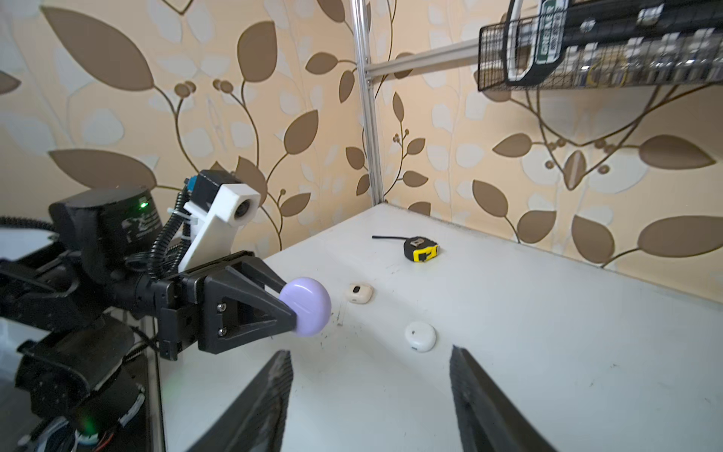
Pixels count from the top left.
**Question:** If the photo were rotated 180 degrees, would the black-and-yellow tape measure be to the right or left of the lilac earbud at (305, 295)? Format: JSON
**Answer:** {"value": "left"}

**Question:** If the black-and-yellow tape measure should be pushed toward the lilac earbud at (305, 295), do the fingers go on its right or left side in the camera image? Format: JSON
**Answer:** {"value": "right"}

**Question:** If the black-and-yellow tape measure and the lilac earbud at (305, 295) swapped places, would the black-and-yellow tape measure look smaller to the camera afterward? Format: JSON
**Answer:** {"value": "no"}

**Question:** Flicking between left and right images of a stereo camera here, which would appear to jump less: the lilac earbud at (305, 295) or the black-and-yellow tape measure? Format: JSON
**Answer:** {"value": "the black-and-yellow tape measure"}

